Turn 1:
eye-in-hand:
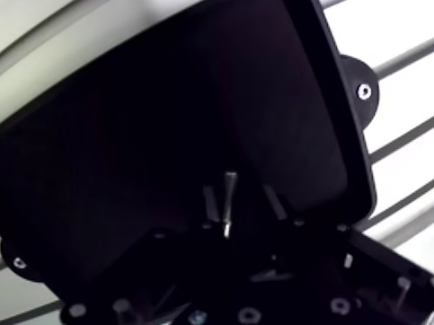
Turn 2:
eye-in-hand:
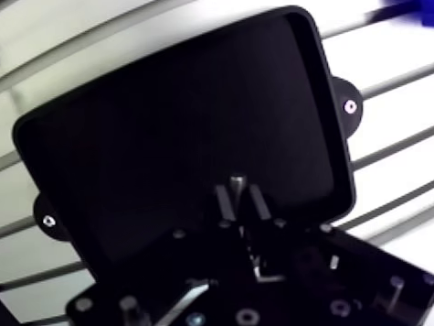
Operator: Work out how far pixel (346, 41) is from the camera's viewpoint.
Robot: Looks like 21.5cm.
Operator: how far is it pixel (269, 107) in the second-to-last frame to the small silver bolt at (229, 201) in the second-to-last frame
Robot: Straight line: 5.1cm.
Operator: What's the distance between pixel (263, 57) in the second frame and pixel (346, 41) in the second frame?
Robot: My estimate is 6.5cm.
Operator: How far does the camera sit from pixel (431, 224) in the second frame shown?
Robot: 26.9cm.
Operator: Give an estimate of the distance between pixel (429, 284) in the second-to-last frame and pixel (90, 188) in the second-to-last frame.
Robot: roughly 15.5cm
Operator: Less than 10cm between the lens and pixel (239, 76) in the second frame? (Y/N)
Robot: N
